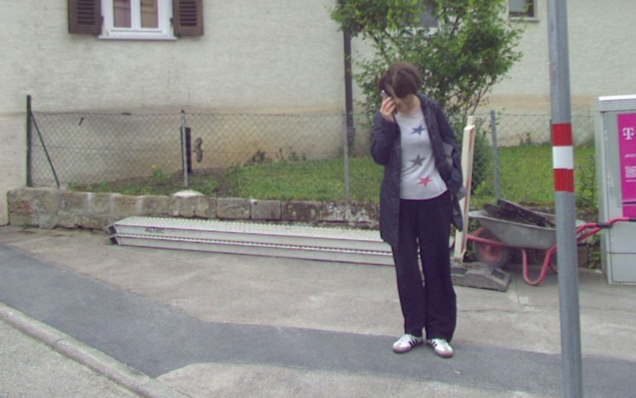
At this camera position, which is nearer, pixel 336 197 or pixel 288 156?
pixel 336 197

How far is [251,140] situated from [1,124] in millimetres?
3072

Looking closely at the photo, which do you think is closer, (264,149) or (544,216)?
(544,216)

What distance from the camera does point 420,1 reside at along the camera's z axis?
763 cm

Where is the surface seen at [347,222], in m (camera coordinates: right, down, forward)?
(0.27, 0.21, 6.88)

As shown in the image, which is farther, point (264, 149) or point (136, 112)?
point (264, 149)

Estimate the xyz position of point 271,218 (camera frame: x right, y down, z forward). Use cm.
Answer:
(-47, 19, 715)

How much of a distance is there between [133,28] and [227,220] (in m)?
3.07

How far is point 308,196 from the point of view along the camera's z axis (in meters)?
7.11

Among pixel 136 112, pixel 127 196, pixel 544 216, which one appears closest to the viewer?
pixel 544 216

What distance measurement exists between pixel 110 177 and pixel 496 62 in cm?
459

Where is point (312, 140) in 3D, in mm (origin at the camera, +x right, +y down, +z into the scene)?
(-88, -782, 9643)

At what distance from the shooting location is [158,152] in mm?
8628

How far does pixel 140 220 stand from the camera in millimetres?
7180

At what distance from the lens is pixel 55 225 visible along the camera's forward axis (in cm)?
779

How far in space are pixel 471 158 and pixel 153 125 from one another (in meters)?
5.41

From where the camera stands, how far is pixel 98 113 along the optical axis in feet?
27.4

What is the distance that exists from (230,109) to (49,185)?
8.03ft

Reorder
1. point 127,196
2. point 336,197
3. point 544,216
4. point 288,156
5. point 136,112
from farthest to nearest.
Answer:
point 288,156 > point 136,112 > point 127,196 > point 336,197 > point 544,216

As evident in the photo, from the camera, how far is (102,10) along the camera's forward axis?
833 centimetres

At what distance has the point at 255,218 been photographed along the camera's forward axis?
23.4ft

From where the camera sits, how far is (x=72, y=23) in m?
8.21

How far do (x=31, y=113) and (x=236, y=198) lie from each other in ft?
8.98
